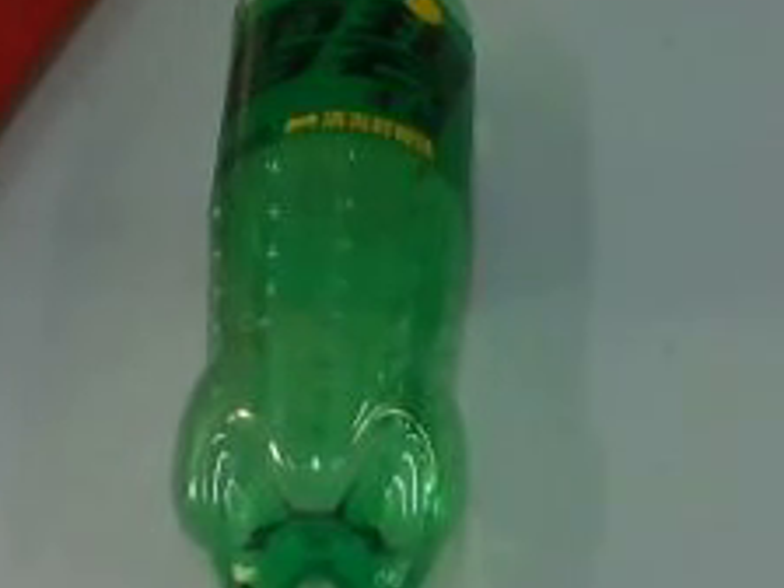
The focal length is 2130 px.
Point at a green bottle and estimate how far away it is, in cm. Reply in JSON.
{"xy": [323, 453], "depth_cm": 44.0}
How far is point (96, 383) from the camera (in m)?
0.514
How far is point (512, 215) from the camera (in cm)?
54.7
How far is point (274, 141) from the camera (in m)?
0.485
